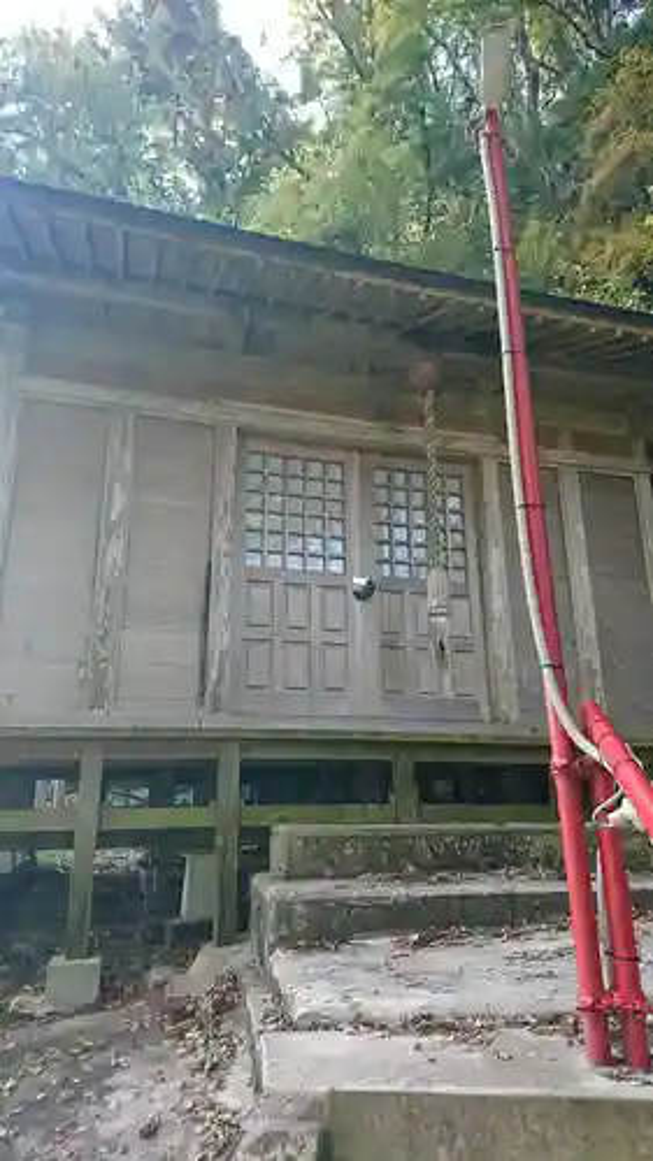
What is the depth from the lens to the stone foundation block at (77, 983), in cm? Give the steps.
Edge pixels: (62, 954), (62, 1013)
Physical size across the line of sight ≈ 26.0 cm
Size in pixels = 1013 - 954 = 59 px
Focal length ≈ 800 px
Depth = focal length · physical size / size in pixels = 800 · 26.0 / 59 = 352.5 cm
